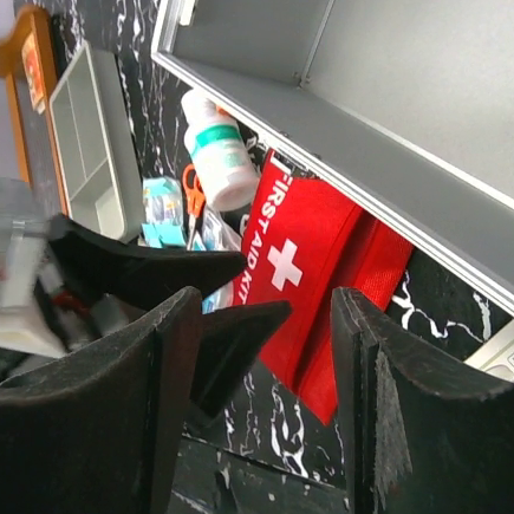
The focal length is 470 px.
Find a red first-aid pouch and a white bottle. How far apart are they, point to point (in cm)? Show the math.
Red first-aid pouch: at (311, 244), depth ≈ 30.0 cm
White bottle: at (214, 143), depth ≈ 35.8 cm
Gap across the image ≈ 10.6 cm
Depth gap = 35.8 - 30.0 = 5.8 cm
Total distance = √(gap across the image² + depth gap²) = √(10.6² + 5.8²) = 12.1 cm
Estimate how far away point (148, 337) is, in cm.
9.6
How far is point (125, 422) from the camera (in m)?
0.074
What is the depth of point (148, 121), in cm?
50.3
